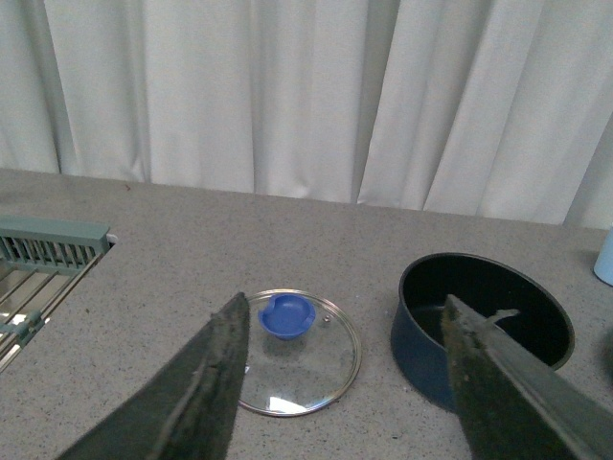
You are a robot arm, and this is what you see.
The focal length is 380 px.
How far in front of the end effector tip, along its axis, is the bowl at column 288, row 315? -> 9.3 inches
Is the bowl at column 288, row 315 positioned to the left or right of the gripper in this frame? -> Left
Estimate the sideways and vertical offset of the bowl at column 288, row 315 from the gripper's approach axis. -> Left: 1.1 inches, down: 8.4 inches
